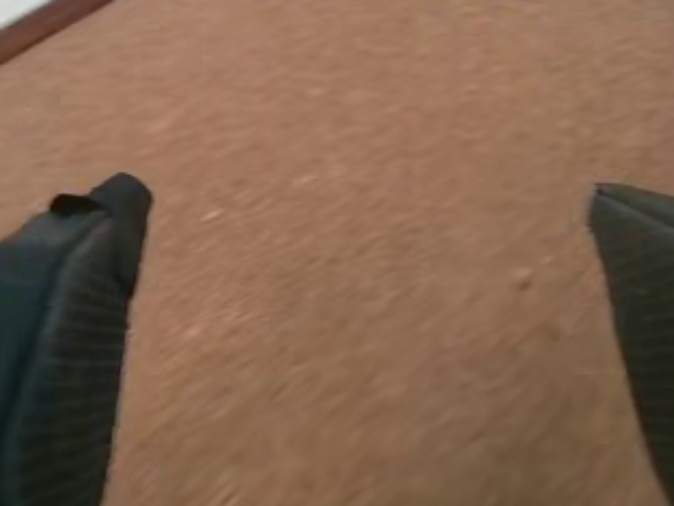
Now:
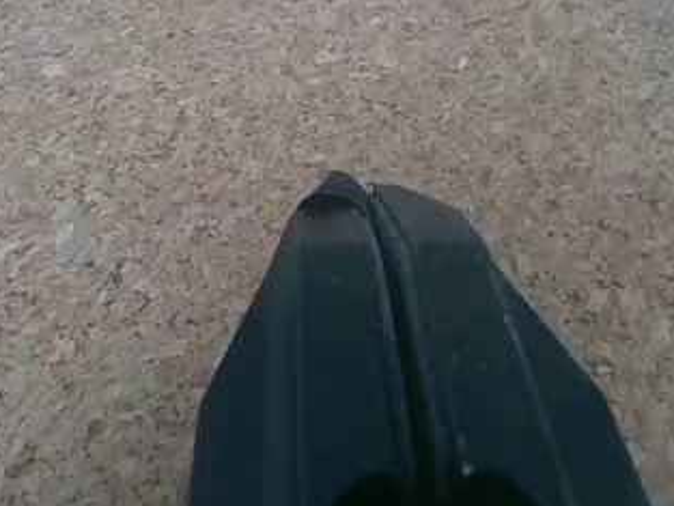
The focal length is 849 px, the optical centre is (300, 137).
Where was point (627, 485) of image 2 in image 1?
on the gripper
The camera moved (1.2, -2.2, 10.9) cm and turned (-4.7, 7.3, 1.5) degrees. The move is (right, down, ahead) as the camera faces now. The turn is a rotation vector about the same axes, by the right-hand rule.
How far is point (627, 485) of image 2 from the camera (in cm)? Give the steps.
In image 1: it moves with the camera, so can't triangulate
Depth by eye: about 6.3 cm
